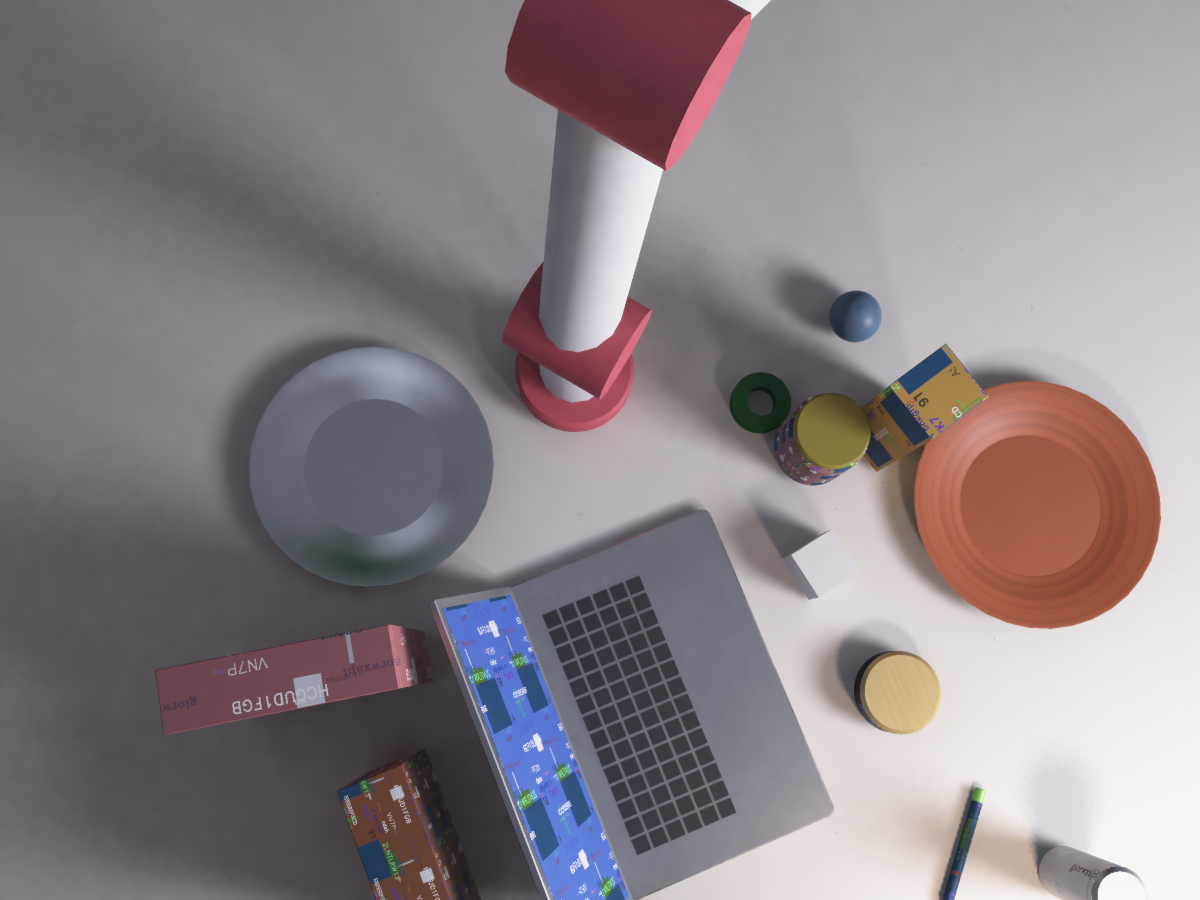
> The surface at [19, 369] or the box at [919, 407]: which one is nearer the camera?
Of the two, the surface at [19, 369] and the box at [919, 407], the one nearest the camera is the box at [919, 407].
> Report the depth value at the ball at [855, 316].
The ball at [855, 316] is at a depth of 1.30 m.
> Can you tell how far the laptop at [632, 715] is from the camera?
Seen from the camera, the laptop at [632, 715] lies at a depth of 1.26 m.
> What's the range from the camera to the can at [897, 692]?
From the viewpoint of this photo, the can at [897, 692] is 1.25 m away.
